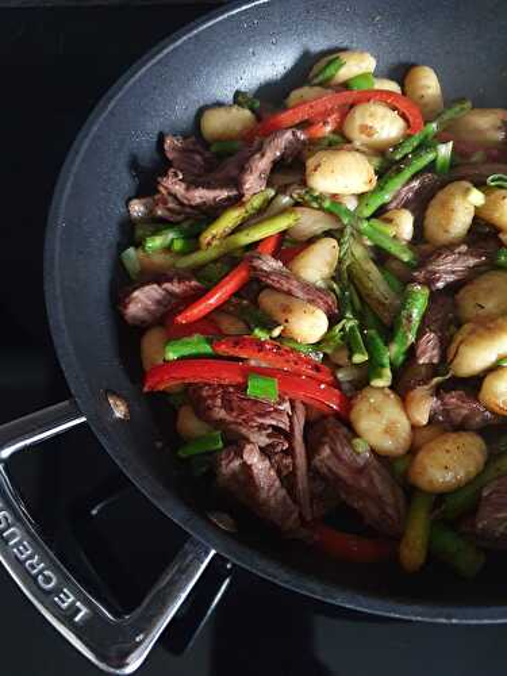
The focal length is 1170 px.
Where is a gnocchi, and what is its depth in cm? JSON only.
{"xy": [448, 461], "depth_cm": 43.7}
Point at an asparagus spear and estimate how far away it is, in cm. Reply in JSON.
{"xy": [349, 300], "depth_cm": 48.1}
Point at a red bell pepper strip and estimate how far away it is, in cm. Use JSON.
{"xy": [242, 376], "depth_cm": 45.5}
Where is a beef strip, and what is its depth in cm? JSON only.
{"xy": [226, 175], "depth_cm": 50.6}
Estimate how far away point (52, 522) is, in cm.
47.4
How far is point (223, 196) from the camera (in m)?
0.501
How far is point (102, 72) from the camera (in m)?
0.607
